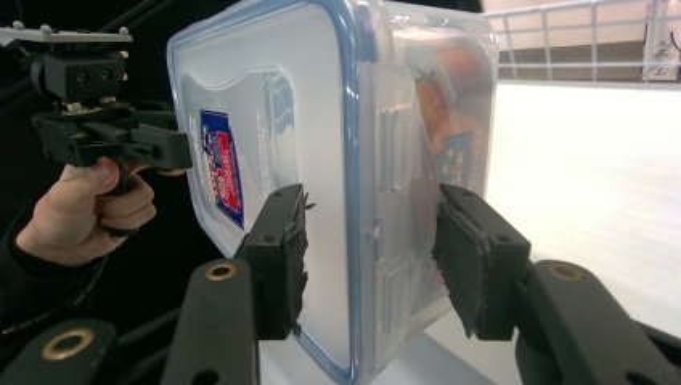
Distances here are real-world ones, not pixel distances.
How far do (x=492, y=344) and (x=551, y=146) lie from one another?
277mm

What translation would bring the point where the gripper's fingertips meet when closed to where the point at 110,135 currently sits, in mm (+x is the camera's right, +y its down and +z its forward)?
(-155, -43, 108)

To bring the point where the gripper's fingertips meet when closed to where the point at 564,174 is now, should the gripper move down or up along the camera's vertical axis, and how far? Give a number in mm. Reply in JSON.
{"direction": "up", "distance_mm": 28}

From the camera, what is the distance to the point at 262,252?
0.07m

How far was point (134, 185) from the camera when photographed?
0.928ft

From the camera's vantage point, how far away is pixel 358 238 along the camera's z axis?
3.51 inches

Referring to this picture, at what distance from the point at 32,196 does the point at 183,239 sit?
1.452 feet

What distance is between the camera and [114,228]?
0.960ft

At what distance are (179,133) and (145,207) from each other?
0.373ft

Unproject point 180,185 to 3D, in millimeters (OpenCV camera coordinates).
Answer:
(-544, -23, 1190)

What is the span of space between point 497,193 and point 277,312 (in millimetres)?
421

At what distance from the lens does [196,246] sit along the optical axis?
129.1 centimetres

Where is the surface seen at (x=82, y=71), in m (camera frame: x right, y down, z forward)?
(-0.181, -0.085, 0.243)

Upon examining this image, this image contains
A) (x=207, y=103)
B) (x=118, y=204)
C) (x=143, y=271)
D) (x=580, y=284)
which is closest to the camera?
(x=580, y=284)

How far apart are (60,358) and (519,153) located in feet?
1.68

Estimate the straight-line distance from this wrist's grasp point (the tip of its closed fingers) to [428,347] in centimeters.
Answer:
29.4

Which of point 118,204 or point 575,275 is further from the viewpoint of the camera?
point 118,204

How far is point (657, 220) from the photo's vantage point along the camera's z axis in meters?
0.33

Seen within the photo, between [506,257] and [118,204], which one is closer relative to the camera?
[506,257]

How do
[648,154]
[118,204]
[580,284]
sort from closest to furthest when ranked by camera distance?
[580,284] → [118,204] → [648,154]

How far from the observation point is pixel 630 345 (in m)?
0.05

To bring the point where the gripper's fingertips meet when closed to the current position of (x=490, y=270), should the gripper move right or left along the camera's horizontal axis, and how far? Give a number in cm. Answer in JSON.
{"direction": "right", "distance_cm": 2.2}

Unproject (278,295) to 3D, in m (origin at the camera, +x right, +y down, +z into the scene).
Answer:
(-0.013, 0.022, 0.073)

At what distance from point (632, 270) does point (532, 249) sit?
8.0 centimetres

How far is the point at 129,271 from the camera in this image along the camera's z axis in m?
1.17

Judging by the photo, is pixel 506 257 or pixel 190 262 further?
pixel 190 262

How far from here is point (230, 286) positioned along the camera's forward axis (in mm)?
64
